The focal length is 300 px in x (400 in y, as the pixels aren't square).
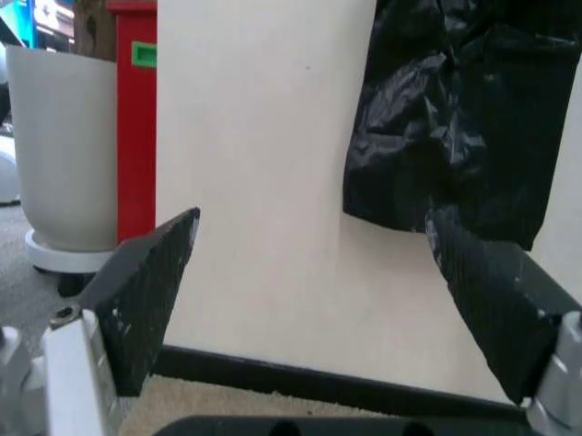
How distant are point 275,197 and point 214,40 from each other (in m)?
0.237

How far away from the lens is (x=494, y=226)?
45.6cm

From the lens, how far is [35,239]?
84.4 cm

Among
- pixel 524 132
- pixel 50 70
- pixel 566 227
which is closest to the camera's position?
pixel 524 132

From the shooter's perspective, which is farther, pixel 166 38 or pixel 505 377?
pixel 166 38

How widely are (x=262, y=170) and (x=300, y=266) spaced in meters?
0.156

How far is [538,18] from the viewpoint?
0.431 m

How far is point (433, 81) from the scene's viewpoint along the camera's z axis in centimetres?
47.2

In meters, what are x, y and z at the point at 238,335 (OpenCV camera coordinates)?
(-0.106, 0.182, 0.615)

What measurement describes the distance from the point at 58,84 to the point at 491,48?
913 mm

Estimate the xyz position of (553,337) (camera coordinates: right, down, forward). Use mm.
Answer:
(70, 24, 79)

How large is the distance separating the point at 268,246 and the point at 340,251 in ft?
0.455

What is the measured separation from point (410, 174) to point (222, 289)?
38.6cm

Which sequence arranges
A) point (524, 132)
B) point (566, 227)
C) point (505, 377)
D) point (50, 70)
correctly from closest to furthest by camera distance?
point (505, 377), point (524, 132), point (566, 227), point (50, 70)

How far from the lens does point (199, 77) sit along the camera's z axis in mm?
542

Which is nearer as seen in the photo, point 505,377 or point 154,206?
point 505,377

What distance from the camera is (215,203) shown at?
22.66 inches

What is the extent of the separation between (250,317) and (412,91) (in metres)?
0.432

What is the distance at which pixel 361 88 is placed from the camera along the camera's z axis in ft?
1.686

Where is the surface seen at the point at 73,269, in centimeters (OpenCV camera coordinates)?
(-60.5, 10.7, 82.2)

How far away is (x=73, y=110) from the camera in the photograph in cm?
73.9

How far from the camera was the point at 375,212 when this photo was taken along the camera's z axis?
0.497m

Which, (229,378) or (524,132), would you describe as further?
(229,378)
